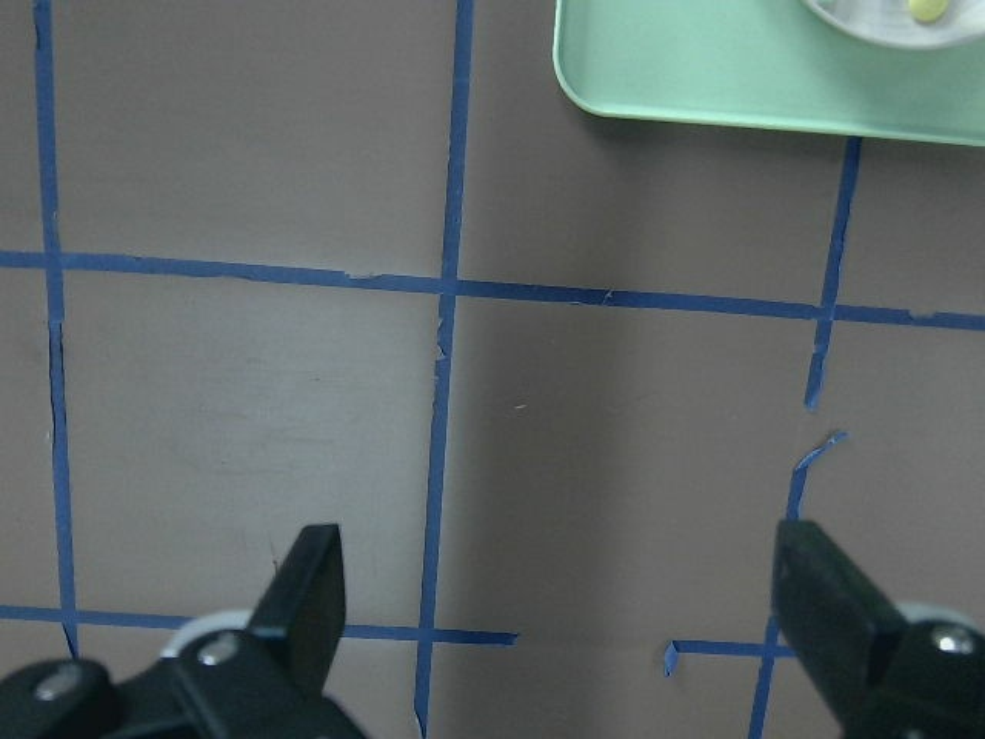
The gap between the jaw tips and the mint-green rectangular tray at <727, 62> is about 36.3 cm.
